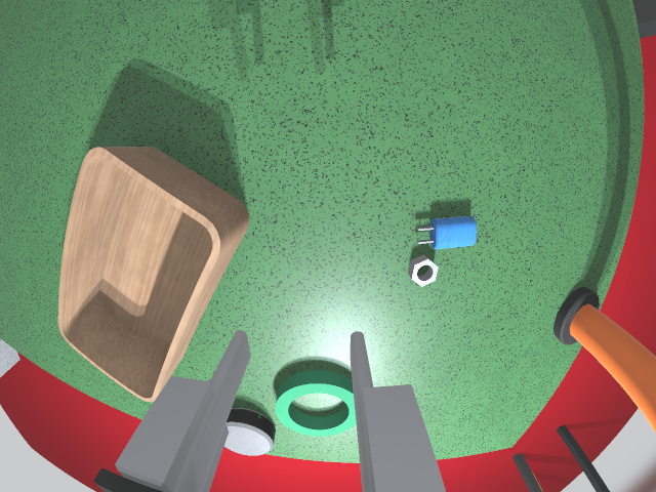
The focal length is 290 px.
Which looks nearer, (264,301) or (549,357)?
(264,301)

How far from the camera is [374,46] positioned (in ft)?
0.709

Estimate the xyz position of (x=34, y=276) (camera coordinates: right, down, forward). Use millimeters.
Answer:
(-477, 49, 285)

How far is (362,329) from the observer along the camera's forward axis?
0.302 m

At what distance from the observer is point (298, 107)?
23.4 centimetres

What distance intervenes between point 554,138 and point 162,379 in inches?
19.40

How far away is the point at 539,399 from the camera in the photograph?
0.362 metres

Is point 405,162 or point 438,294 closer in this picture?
point 405,162

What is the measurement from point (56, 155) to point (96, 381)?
37.6cm

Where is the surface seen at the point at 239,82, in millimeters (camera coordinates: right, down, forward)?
(-82, -151, 225)

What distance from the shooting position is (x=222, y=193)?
247 mm

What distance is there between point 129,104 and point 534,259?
0.491 meters

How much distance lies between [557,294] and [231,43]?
0.486 m

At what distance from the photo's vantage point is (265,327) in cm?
30.0

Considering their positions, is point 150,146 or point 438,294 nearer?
point 150,146

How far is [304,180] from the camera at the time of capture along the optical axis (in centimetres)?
25.4

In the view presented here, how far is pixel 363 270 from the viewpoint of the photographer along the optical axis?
281 mm
